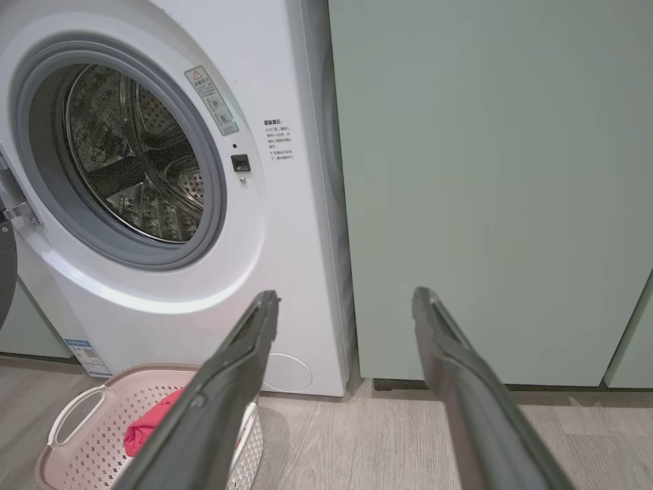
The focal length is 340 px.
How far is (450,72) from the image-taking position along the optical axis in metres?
0.347

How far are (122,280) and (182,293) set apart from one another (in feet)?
0.380

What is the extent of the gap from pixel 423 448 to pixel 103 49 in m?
0.763

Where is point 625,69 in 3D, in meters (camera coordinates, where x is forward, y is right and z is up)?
(0.318, 0.309, 0.182)

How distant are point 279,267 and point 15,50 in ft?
1.460

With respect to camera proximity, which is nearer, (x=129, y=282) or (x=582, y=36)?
(x=582, y=36)

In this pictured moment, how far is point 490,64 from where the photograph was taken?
1.107ft

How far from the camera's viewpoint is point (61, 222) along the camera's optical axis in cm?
56.8

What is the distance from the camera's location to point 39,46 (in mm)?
418

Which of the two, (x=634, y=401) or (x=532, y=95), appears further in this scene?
(x=634, y=401)

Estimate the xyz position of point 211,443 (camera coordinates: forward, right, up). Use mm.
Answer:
(61, -21, -36)

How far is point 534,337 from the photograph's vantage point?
1.659ft

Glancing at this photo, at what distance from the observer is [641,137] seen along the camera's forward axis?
34.6 cm

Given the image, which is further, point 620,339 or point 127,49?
point 620,339

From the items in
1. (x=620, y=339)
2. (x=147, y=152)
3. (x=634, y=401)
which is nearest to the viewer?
(x=620, y=339)

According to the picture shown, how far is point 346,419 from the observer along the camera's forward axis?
63.6 cm

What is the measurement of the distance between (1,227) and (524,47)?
0.768m

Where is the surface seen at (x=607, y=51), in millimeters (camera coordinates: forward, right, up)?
(313, 285, 197)

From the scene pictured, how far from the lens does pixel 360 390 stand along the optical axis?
69.0 cm

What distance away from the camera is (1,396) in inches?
31.98

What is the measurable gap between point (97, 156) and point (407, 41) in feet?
2.177

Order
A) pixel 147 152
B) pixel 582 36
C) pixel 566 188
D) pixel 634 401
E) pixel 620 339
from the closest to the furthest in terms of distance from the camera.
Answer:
pixel 582 36, pixel 566 188, pixel 620 339, pixel 634 401, pixel 147 152

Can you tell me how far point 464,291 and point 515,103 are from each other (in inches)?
10.28
